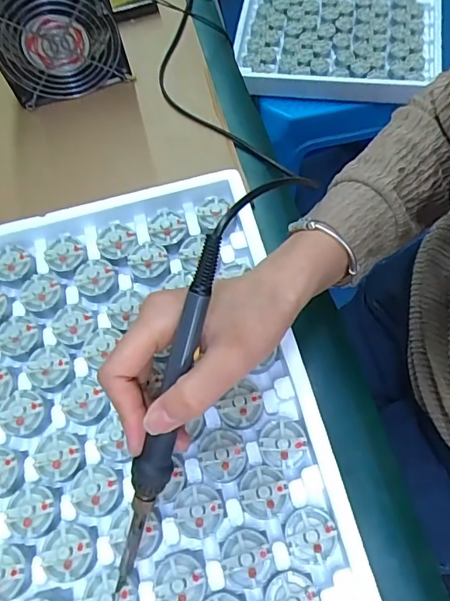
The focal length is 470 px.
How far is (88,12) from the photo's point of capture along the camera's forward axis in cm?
42.1

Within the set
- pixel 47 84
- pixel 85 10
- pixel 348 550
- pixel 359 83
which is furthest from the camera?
pixel 359 83

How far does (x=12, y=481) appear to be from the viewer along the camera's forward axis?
0.316 meters

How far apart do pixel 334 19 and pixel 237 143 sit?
0.541 metres

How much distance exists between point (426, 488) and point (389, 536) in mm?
165

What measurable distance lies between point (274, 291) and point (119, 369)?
0.100 metres

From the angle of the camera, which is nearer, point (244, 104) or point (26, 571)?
point (26, 571)

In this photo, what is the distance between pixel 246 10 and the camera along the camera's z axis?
2.704ft

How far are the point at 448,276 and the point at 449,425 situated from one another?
13.5 centimetres

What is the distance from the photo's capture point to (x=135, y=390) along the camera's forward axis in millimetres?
257

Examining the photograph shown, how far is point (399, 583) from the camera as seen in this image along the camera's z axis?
309 millimetres

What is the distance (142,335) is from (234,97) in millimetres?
328

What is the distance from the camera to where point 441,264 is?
45.2 cm

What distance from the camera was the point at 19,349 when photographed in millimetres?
349

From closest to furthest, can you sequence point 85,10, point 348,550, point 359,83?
point 348,550
point 85,10
point 359,83

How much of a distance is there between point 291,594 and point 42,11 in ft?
1.597

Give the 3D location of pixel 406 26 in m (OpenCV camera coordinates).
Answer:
(0.317, -0.477, 0.803)

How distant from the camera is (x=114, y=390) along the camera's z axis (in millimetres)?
251

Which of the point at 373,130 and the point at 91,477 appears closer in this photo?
the point at 91,477

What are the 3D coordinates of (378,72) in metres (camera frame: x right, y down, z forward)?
(0.257, -0.382, 0.776)

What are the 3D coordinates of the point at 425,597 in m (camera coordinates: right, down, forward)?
(0.130, 0.193, 0.310)

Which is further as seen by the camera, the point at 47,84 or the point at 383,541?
the point at 47,84

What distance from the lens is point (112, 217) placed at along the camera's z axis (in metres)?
0.390
